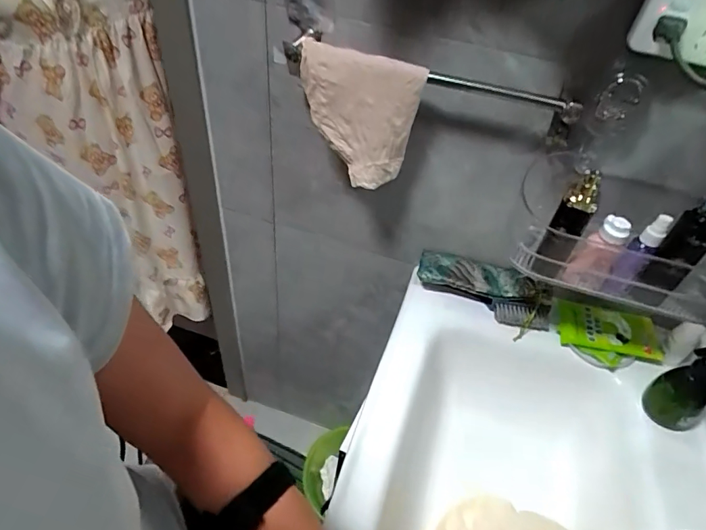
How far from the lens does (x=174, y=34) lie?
0.71 m

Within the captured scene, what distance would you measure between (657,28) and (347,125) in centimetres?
36.8

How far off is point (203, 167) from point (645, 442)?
0.87 metres

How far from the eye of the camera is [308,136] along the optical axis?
2.382 feet

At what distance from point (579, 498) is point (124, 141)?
103.0 centimetres

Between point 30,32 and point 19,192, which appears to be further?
point 30,32

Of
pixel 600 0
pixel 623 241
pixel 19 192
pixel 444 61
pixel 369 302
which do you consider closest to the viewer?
pixel 19 192

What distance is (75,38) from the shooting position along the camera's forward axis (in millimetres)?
783

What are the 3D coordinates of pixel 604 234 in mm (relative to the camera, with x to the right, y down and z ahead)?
(310, -38, 553)

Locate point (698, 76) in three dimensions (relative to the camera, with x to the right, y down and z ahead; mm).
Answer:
(396, -217, 516)

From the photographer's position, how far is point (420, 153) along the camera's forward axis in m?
0.72

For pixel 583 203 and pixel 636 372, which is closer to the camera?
pixel 583 203

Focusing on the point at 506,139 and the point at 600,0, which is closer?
the point at 600,0

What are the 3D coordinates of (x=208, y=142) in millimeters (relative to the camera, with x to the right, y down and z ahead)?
(-263, -223, 821)

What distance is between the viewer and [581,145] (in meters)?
0.62

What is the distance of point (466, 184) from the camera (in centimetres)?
73.6

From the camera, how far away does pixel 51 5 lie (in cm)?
74.1

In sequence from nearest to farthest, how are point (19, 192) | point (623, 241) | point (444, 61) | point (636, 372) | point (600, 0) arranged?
1. point (19, 192)
2. point (600, 0)
3. point (623, 241)
4. point (444, 61)
5. point (636, 372)

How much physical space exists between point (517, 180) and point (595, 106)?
0.15 m

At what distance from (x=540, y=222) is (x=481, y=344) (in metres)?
0.23

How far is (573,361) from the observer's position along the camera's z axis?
72.7cm

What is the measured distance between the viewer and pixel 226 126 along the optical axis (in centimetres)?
77.8

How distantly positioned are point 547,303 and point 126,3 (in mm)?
907
